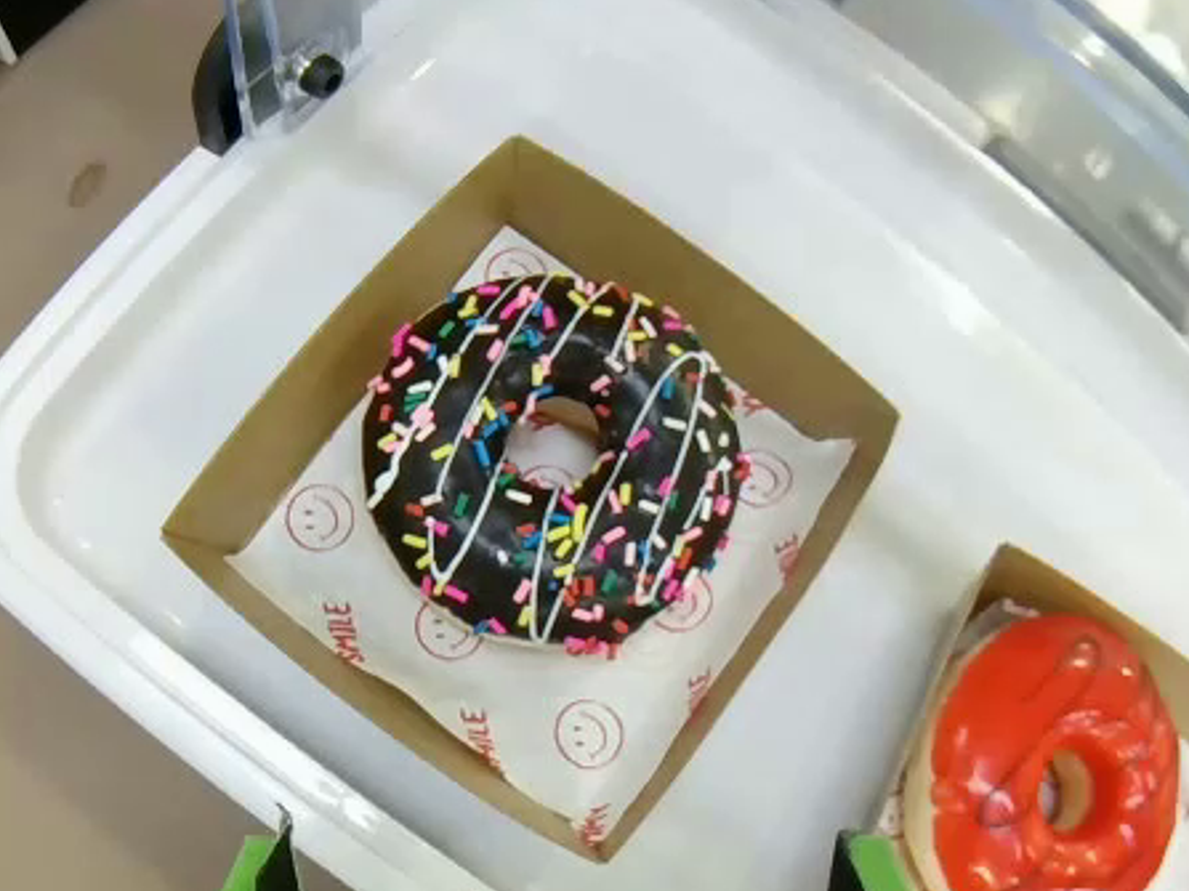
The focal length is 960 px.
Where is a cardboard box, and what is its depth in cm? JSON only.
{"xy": [522, 184], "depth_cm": 24.5}
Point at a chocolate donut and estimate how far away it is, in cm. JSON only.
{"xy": [533, 562], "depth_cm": 21.5}
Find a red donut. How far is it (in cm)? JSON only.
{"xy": [1041, 783], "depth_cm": 23.1}
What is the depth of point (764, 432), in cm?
25.1
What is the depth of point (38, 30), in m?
0.260
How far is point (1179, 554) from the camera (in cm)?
28.5
